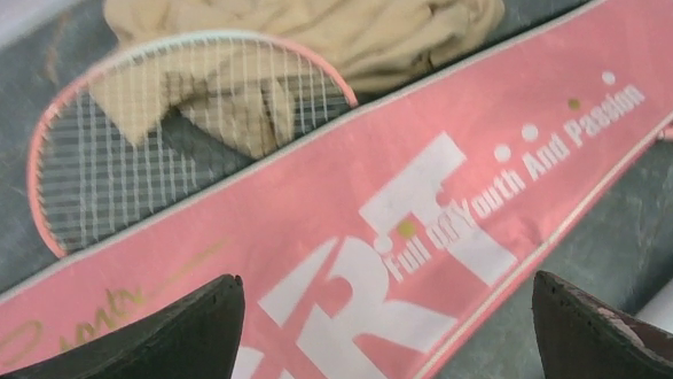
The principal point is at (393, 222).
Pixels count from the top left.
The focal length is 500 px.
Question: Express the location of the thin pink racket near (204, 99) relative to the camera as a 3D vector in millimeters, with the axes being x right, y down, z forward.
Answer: (-137, -89, 360)

